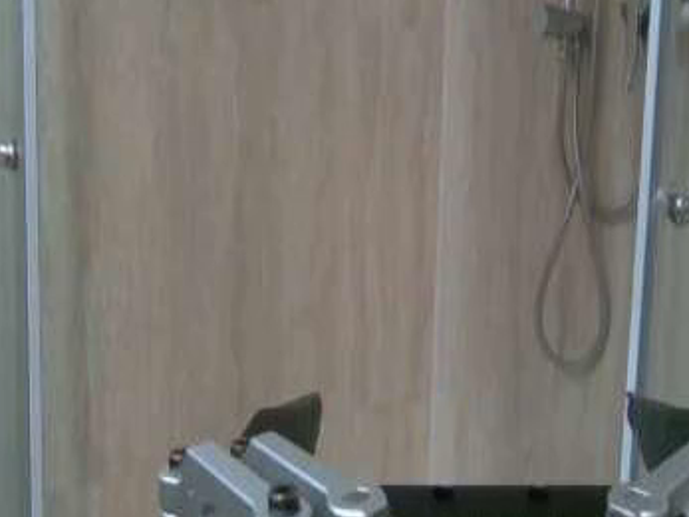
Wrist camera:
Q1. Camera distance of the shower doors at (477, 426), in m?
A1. Close to 1.247 m.

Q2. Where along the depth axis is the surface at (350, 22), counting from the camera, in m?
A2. Estimated at 1.219 m.

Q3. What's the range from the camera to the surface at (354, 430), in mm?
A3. Roughly 1327 mm.

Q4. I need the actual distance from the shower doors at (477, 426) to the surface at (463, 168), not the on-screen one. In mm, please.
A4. It's about 378 mm.

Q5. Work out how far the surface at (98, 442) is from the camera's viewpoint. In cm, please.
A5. Depth: 110.2 cm.

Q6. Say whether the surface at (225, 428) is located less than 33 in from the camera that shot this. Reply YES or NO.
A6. NO

